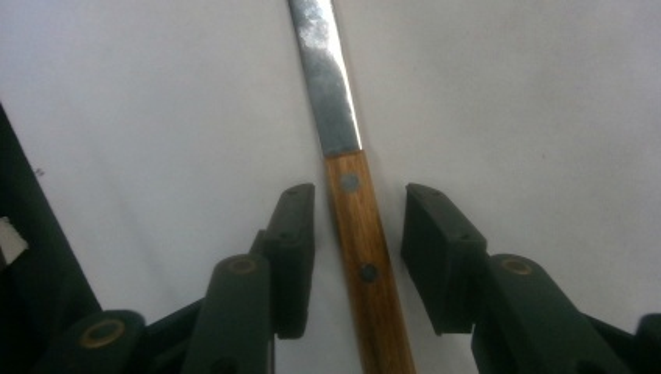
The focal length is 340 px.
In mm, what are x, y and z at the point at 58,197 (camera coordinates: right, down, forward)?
(-96, 4, 119)

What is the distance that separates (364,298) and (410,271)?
1.6cm

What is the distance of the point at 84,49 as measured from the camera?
0.399ft

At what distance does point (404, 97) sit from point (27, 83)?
0.14 metres

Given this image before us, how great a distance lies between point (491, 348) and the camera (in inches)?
2.43

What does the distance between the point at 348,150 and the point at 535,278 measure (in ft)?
0.21

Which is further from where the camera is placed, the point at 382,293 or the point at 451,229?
the point at 382,293

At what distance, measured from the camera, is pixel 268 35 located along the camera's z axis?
4.68 inches

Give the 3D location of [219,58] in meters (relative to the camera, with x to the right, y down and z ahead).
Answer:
(-0.039, -0.045, 0.119)

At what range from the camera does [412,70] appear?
11.6cm

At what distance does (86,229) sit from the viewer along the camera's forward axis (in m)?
0.12

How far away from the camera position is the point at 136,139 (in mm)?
119

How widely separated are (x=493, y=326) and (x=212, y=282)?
0.05 meters

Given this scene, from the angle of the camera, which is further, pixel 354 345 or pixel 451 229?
pixel 354 345

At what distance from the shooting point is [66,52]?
0.400ft

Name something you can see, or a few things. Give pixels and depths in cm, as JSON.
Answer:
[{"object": "wooden handle", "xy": [362, 250], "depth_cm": 10.2}]

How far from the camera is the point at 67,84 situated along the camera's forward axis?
12.1cm
